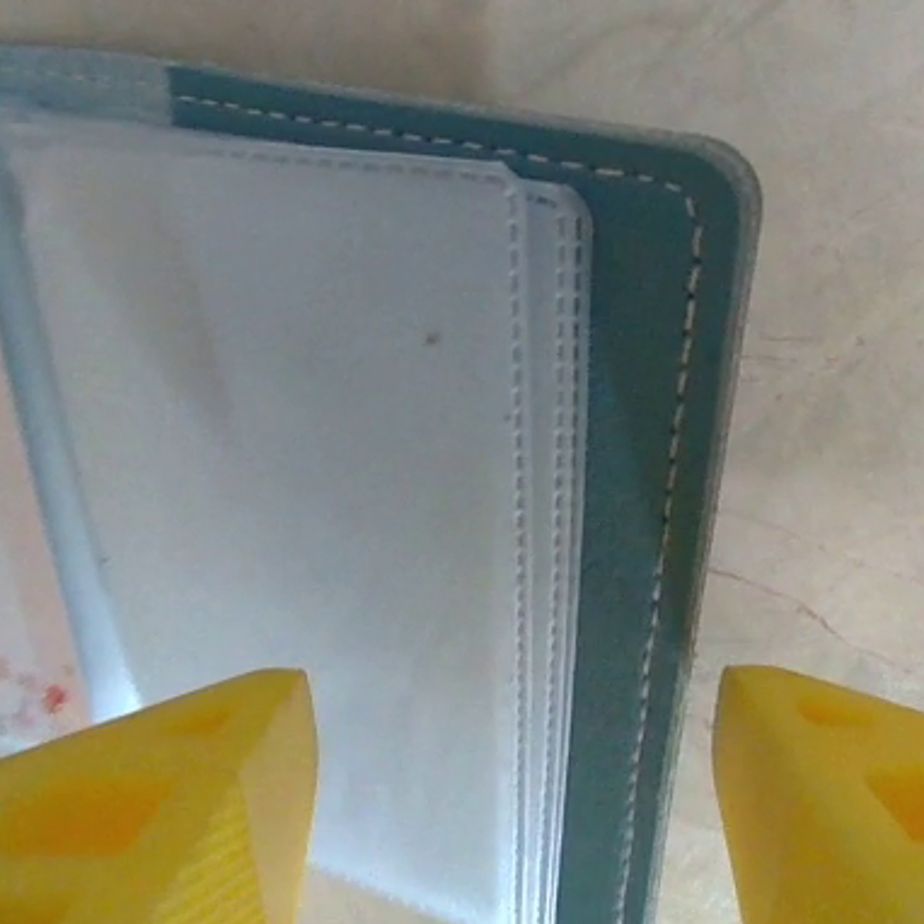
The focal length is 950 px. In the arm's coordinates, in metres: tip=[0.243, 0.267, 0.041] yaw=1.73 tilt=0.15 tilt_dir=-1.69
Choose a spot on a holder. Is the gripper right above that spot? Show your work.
Holder: at (642, 504)
Spot straight below the gripper: (535, 589)
Error right in the picture ≈ 0.013 m
Error up in the picture ≈ 0.010 m
Picture right, in the arm's axes = (cos(yaw), sin(yaw)) = (cos(1.73), sin(1.73)) = (-0.159, 0.987)
Picture up, in the arm's axes = (-sin(yaw), cos(yaw)) = (-0.987, -0.159)
Move = error right × picture right + error up × picture up = 0.013 × (-0.159, 0.987) + 0.010 × (-0.987, -0.159) = (-0.012, 0.011) m
Target = tip + move = (0.243, 0.267) + (-0.012, 0.011) = (0.231, 0.278) m
Distance to move = √((-0.012)² + 0.011²) = 0.016 m
Lined up (within 0.02 m)? 0.016 < 0.02, so yes
